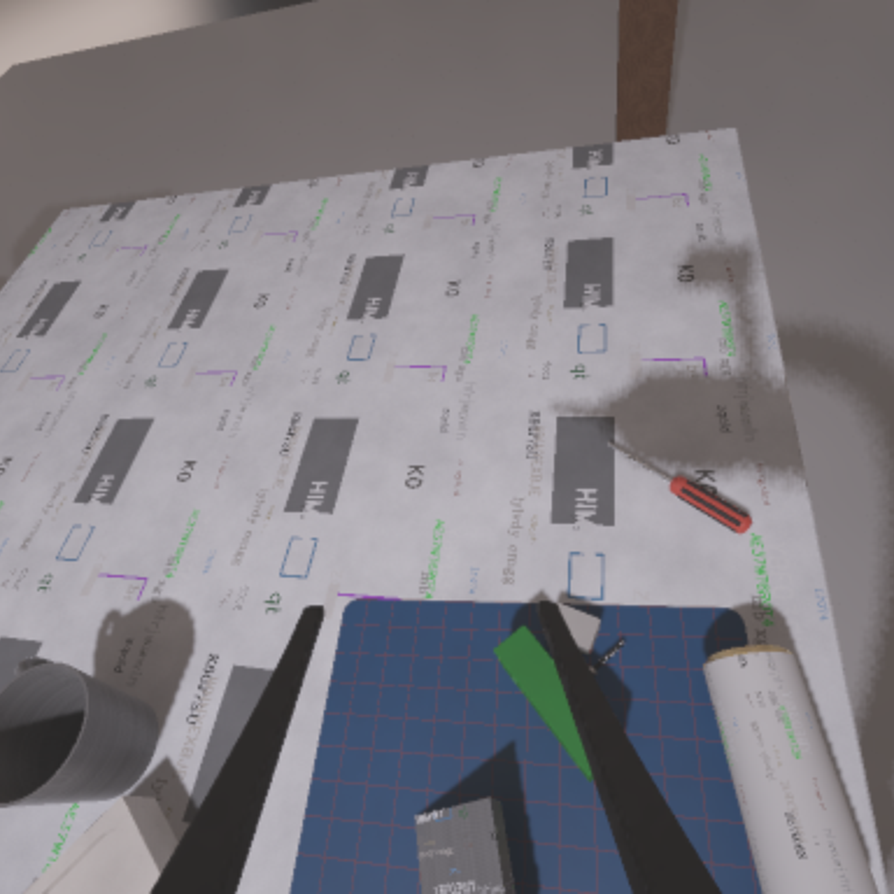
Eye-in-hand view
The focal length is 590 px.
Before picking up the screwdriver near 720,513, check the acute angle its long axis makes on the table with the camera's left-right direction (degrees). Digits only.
45

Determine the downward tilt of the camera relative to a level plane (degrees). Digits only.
54

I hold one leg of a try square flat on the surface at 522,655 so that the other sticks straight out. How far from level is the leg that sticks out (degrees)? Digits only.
90

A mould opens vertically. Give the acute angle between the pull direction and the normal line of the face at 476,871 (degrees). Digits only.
38

